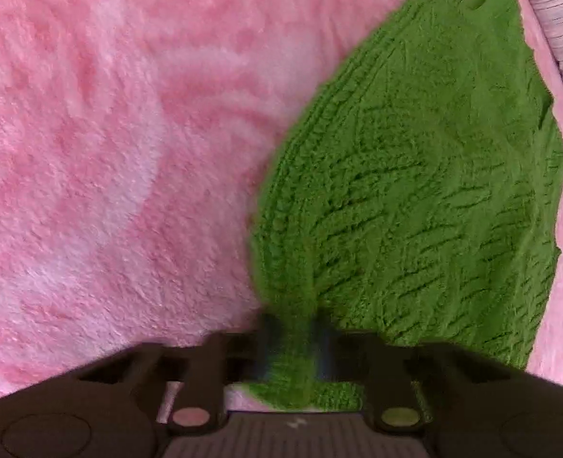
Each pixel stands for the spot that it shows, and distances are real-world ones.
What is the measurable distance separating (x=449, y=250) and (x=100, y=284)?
0.19 m

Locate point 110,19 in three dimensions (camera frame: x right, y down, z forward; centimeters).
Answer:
(-6.3, -7.6, 10.3)

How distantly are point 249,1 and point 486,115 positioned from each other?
20.1cm

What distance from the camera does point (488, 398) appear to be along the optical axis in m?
0.06

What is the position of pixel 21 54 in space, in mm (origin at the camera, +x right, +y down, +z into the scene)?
(-87, -58, 85)

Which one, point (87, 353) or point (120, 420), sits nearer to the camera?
point (120, 420)

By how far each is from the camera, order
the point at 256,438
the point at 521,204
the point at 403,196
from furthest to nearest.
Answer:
the point at 521,204
the point at 403,196
the point at 256,438

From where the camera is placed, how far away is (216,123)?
0.13 m

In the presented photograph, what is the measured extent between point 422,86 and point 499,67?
147 mm

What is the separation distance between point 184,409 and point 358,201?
4.84 inches

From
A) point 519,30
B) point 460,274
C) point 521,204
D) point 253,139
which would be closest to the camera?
point 253,139

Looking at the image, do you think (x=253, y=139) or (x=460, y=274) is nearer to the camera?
(x=253, y=139)

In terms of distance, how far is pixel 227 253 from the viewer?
0.424 feet

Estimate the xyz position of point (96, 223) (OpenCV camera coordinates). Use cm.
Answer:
(-5.9, -0.2, 10.3)

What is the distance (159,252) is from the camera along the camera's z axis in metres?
0.12

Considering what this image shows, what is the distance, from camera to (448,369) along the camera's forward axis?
7.4cm

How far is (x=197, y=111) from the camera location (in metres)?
0.12

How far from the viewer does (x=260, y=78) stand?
140mm

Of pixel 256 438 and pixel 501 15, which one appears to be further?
pixel 501 15

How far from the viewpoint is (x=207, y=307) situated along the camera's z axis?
0.404 ft

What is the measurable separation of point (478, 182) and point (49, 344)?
0.25m

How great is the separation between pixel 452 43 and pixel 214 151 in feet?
0.69

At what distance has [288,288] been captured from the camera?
5.46 inches
